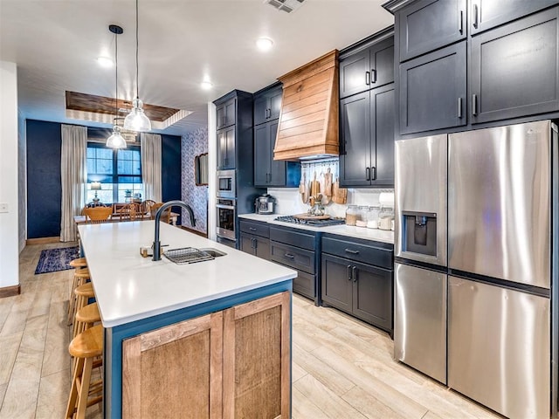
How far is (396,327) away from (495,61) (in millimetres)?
1859

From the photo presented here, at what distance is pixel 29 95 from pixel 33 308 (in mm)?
3492

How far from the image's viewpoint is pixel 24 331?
2.73m

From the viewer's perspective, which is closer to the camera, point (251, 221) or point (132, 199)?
point (251, 221)

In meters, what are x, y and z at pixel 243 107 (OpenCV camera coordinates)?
(-0.55, -1.55, 4.55)

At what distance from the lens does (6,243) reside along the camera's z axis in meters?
3.58

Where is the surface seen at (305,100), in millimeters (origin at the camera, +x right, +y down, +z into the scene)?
(309, -1304, 3584)

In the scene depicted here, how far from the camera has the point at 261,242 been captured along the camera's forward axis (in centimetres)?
405

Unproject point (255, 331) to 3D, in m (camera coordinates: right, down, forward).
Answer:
(-0.11, 0.58, 1.42)

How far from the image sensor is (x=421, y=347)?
2.09 m

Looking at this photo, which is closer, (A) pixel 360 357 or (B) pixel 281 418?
(B) pixel 281 418

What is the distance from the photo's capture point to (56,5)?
2369 millimetres

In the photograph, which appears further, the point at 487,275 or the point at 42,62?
the point at 42,62

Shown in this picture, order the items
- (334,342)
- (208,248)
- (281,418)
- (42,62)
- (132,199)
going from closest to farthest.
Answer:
(281,418)
(208,248)
(334,342)
(42,62)
(132,199)

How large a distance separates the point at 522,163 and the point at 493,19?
2.84 feet

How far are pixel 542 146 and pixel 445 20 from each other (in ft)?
3.41

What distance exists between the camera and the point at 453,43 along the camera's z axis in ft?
6.29

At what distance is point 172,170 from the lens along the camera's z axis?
845 centimetres

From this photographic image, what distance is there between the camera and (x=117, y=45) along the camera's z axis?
9.82ft

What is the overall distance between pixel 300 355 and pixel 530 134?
209 centimetres

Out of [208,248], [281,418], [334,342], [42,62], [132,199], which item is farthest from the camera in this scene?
[132,199]

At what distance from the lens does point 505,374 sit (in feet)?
5.52

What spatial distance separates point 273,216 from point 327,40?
7.65 feet
